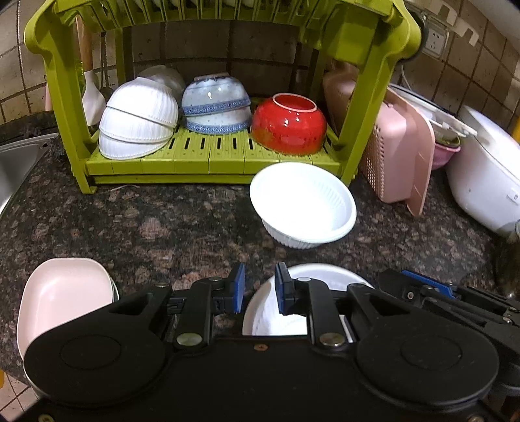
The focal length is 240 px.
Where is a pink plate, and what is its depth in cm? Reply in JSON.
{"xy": [62, 292], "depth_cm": 19.0}
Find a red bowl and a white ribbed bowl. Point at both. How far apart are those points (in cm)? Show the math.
Red bowl: pixel (289, 125), depth ≈ 31.9 cm
White ribbed bowl: pixel (303, 203), depth ≈ 32.5 cm
Gap in the image plane ≈ 10.9 cm
Depth gap = 32.5 − 31.9 = 0.6 cm
Distance = √(gap in the image plane² + depth gap²) = √(10.9² + 0.6²) = 10.9 cm
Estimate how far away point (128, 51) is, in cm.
35.7
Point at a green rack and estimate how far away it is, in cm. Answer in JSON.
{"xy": [208, 159], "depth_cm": 31.6}
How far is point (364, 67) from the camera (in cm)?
25.6
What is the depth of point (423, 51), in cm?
42.7
